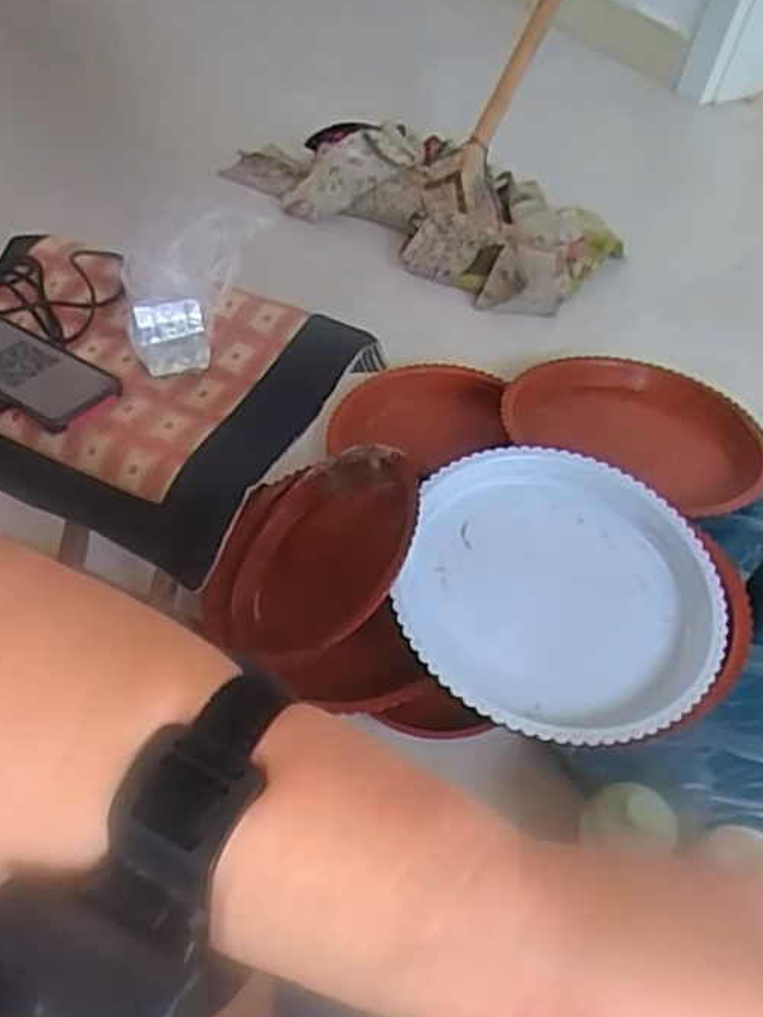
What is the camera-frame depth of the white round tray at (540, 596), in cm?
77.6
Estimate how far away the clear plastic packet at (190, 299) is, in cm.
73.6
